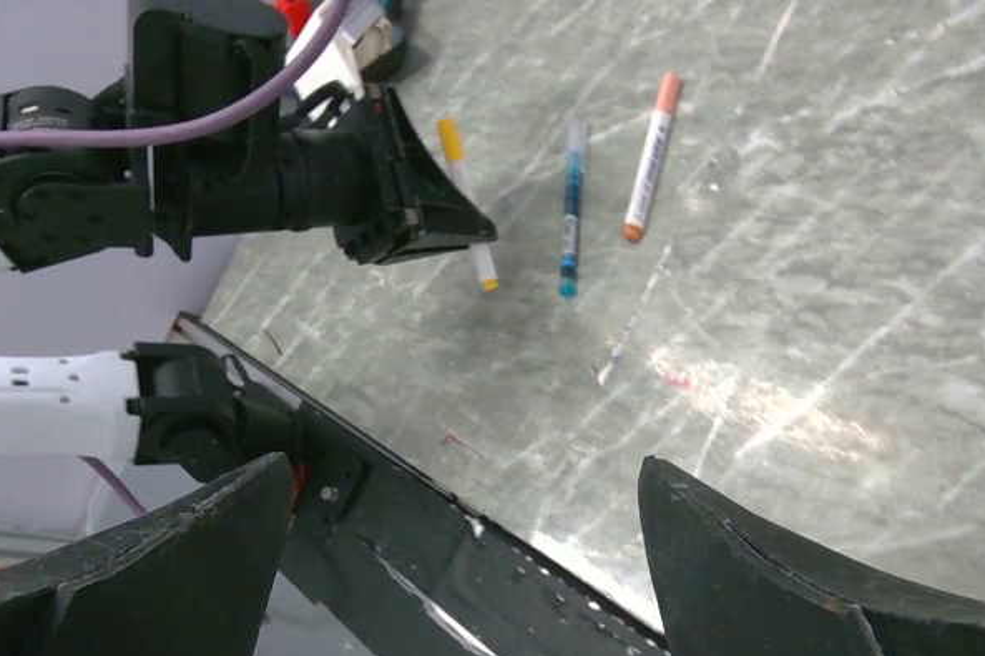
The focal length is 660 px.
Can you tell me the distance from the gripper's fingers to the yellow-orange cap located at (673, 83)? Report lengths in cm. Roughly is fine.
40
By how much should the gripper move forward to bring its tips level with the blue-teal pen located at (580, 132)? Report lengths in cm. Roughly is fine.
38
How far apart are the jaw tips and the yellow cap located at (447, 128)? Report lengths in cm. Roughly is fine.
37
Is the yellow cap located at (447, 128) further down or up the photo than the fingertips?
up
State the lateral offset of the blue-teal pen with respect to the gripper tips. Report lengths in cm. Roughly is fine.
7 right
